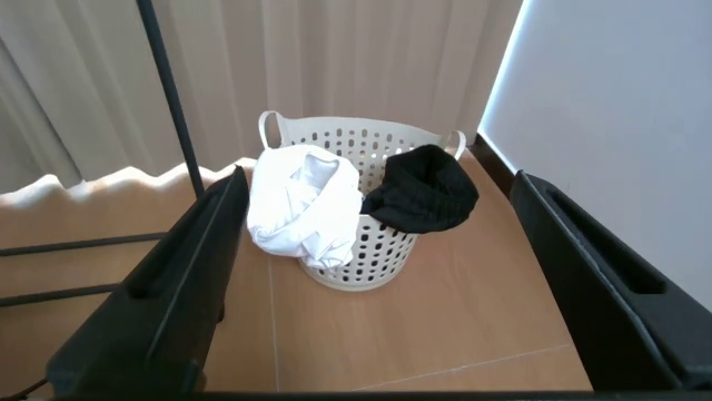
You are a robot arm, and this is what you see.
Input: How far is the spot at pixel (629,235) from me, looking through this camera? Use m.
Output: 0.86 m
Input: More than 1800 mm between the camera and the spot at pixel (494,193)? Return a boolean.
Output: false
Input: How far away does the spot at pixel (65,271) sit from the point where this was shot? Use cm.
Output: 95 cm
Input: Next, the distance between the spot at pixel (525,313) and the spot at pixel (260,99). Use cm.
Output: 97 cm
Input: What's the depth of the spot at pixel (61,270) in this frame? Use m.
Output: 0.95 m
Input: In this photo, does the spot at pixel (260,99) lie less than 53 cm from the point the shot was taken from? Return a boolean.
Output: false
